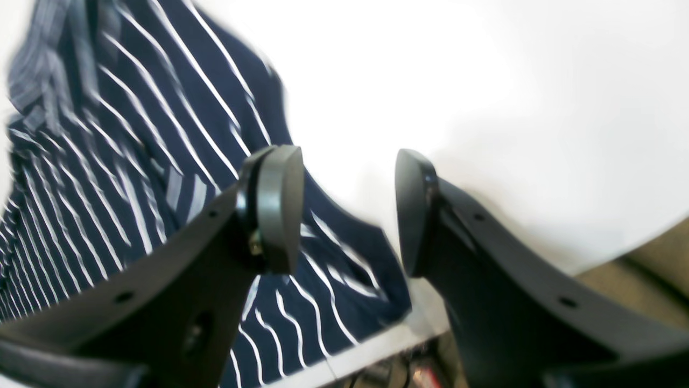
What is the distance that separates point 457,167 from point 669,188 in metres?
0.112

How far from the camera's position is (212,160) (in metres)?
0.255

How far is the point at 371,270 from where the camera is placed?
218mm

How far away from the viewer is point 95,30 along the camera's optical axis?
0.281 meters

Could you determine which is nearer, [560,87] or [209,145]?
[560,87]

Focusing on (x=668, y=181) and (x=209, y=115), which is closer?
(x=668, y=181)

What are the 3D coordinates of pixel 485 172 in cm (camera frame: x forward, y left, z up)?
(19.1, -9.2, 1.4)

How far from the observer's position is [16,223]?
0.363 metres

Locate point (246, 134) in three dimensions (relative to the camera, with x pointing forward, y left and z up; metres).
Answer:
(0.241, 0.080, 0.049)

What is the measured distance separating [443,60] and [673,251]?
17.2cm

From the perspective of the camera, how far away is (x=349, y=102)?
0.214 m

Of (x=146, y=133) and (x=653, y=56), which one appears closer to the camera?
(x=653, y=56)

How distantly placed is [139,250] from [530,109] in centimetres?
35.5

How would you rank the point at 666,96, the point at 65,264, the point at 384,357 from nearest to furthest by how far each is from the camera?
the point at 666,96
the point at 384,357
the point at 65,264

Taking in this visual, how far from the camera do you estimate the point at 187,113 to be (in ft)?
0.849

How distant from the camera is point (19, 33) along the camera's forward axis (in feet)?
1.091

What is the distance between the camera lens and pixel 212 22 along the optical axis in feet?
0.787

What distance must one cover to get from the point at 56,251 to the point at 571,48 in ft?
1.702

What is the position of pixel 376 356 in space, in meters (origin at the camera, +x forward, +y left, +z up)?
(0.221, -0.024, -0.122)

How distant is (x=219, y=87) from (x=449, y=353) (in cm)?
26.9

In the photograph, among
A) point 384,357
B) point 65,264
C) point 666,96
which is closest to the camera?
point 666,96

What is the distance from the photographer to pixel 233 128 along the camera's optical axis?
245 mm

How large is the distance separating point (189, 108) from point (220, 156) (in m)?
0.052
